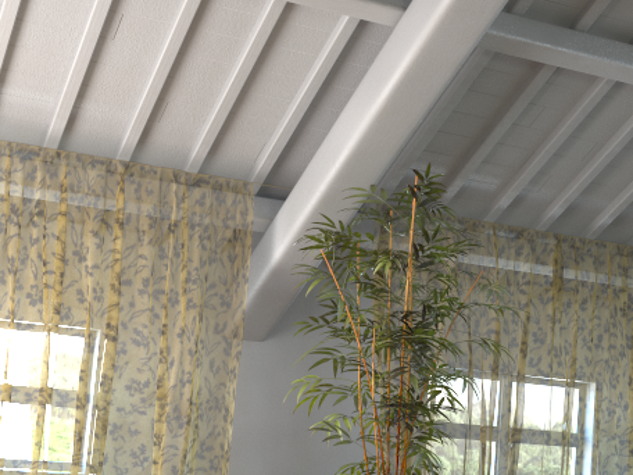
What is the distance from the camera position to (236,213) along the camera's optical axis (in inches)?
530

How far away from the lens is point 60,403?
13.5 m

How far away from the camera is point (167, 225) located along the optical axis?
45.3ft

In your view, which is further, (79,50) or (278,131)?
(278,131)

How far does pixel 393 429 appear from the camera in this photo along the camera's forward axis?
12.8m

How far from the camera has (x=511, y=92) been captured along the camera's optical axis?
7483mm

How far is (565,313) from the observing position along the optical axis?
13.5 metres

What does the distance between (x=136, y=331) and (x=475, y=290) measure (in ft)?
12.1

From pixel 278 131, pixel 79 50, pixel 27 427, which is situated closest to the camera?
pixel 79 50

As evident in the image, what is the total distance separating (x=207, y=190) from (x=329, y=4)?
7.40 m

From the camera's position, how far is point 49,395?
19.2 m

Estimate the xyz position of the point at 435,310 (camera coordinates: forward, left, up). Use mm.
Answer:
(6641, -644, -395)

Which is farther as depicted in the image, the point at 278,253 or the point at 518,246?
the point at 518,246

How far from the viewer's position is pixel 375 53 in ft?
23.3

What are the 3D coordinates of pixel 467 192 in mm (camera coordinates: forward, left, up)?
(8330, -1025, 307)

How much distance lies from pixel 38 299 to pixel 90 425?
63.8 inches

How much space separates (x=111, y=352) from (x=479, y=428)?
8.22 metres

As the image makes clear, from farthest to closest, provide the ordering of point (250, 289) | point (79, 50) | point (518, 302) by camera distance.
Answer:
point (518, 302)
point (250, 289)
point (79, 50)

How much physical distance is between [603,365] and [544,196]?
523 cm

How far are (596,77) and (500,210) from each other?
135cm

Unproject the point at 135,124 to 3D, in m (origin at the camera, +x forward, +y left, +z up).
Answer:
(7.34, 1.05, 0.66)

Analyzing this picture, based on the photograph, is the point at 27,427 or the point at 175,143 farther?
the point at 27,427

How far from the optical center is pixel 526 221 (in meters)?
8.70
